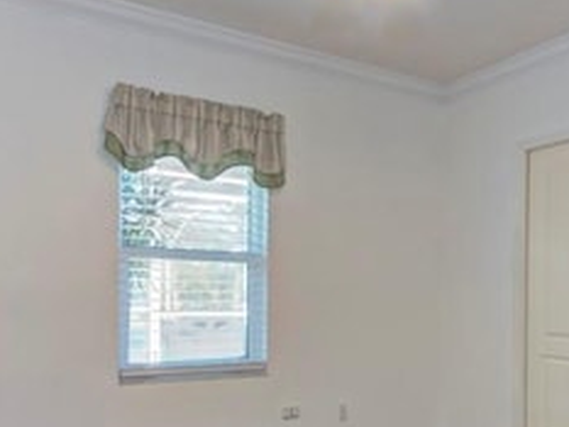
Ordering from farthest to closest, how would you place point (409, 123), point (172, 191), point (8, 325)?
1. point (409, 123)
2. point (172, 191)
3. point (8, 325)

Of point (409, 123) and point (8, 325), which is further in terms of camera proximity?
point (409, 123)

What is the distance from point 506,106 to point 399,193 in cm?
91

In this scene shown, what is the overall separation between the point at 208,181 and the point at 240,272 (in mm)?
574

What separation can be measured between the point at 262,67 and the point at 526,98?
173cm

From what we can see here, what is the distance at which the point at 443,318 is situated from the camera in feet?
15.7

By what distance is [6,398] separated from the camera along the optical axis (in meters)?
3.20

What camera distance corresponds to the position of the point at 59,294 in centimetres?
341

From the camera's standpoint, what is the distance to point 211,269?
3922 millimetres

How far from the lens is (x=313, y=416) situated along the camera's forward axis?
4.14 metres

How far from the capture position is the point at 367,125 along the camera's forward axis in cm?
463

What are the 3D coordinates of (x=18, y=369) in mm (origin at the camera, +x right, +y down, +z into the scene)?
(-1334, 798, 3252)

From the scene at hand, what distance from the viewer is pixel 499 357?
4.34m

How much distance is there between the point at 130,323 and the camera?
363 centimetres

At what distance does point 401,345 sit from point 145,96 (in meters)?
2.40

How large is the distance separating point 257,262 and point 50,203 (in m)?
1.26

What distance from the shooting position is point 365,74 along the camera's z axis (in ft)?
15.1

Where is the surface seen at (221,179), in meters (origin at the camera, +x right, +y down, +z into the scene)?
(-0.38, -0.18, 4.02)

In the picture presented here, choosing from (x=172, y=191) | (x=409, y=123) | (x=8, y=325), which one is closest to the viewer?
(x=8, y=325)

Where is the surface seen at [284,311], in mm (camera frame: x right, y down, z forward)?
(4, 634, 4097)

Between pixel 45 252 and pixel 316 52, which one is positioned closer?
pixel 45 252

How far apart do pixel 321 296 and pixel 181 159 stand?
49.7 inches

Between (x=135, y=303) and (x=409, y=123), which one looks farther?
(x=409, y=123)
